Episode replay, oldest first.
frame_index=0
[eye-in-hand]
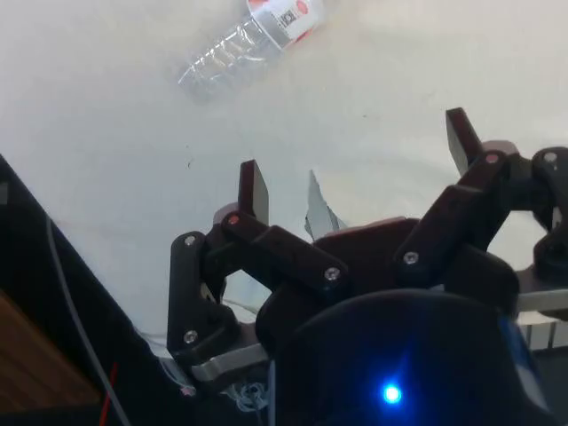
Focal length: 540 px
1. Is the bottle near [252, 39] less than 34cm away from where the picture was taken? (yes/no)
no
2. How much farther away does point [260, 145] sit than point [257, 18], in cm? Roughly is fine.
~17cm
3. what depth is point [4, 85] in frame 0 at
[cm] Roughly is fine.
~61cm
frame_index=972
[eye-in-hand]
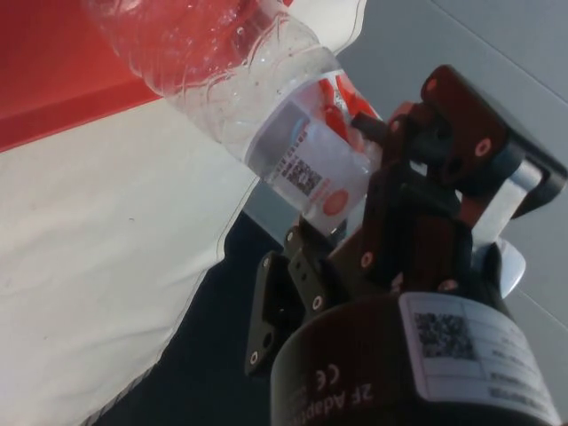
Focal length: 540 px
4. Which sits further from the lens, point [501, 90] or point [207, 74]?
point [501, 90]
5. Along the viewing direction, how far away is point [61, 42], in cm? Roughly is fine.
~27cm
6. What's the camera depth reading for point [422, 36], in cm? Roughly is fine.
~104cm
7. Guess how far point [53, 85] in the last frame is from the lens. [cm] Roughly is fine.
~29cm
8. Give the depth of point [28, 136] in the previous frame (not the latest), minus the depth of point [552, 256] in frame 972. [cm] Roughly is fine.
-43cm
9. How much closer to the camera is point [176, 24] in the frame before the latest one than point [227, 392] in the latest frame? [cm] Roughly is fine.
63cm
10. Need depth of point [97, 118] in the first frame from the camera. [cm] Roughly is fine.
~64cm
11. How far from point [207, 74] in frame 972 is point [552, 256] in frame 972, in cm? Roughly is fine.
~105cm
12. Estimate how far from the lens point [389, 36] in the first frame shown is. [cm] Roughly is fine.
~57cm
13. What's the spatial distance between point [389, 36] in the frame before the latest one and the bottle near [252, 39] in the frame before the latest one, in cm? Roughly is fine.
~14cm
